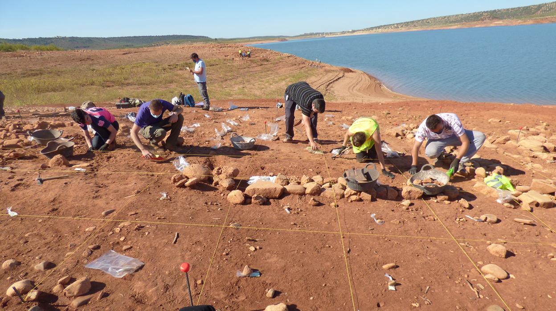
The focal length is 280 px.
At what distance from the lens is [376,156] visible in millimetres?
5055

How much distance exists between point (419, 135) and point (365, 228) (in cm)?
204

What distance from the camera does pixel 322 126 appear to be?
24.7ft

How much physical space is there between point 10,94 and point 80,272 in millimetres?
14267

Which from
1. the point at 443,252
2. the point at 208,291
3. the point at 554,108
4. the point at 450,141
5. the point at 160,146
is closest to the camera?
the point at 208,291

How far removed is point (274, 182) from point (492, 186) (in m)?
3.16

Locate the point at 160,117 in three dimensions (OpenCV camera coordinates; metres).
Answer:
(-2.19, -0.70, 5.27)

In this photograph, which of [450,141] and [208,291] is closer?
[208,291]

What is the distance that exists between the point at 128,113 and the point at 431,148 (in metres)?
8.03

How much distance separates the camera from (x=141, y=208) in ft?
11.7

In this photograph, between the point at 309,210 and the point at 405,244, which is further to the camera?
the point at 309,210

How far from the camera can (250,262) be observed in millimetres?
2797

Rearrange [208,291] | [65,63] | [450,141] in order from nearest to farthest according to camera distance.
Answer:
1. [208,291]
2. [450,141]
3. [65,63]

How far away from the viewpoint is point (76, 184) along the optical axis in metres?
4.05

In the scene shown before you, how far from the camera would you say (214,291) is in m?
2.47

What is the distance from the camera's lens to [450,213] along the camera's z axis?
3.57 meters

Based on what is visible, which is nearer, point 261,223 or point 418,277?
point 418,277

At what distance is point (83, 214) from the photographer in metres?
3.43

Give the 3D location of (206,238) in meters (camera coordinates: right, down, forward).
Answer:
(-0.78, 0.90, 3.10)

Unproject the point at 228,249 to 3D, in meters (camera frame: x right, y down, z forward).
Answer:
(-0.51, 0.98, 2.95)

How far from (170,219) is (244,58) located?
79.5ft

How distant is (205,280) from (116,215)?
1.58m

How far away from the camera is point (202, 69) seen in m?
8.58
